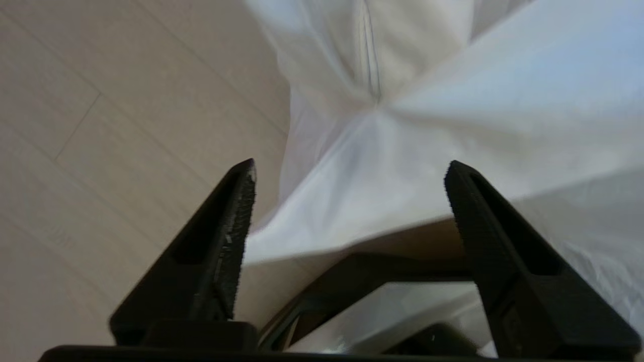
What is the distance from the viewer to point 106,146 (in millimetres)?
758

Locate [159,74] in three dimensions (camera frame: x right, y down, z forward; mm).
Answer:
(-349, -235, 695)

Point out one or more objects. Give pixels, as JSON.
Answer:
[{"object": "duvet", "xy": [403, 136]}]

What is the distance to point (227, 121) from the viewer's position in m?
0.711

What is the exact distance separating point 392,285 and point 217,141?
48.7cm

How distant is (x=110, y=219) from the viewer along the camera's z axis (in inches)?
32.12

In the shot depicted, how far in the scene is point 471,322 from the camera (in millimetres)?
462

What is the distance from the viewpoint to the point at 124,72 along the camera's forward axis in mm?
702

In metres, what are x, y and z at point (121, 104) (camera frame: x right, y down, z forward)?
(-0.450, -0.177, 0.724)

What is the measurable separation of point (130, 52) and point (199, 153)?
25.6 cm

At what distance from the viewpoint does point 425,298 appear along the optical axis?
1.527 ft

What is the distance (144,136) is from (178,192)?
0.148 meters

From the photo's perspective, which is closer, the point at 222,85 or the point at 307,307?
the point at 307,307

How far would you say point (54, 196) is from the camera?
80.5cm

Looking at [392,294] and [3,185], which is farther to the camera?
[3,185]

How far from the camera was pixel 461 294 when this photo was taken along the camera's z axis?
456 mm

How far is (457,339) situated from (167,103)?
0.709 m

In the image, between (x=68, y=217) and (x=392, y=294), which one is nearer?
(x=392, y=294)
